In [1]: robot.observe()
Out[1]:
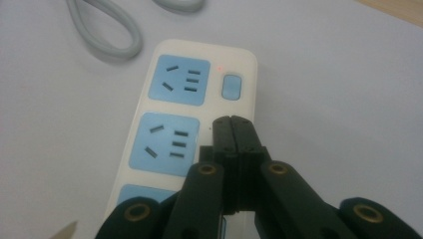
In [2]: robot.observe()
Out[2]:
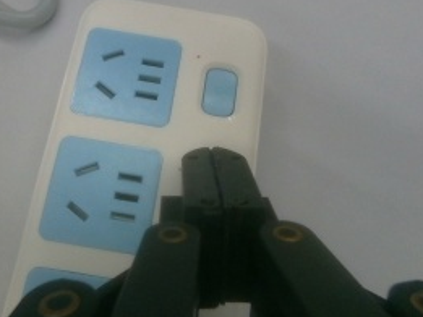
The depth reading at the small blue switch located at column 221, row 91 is 0.13m.
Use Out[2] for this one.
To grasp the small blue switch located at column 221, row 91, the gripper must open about 0.01m.
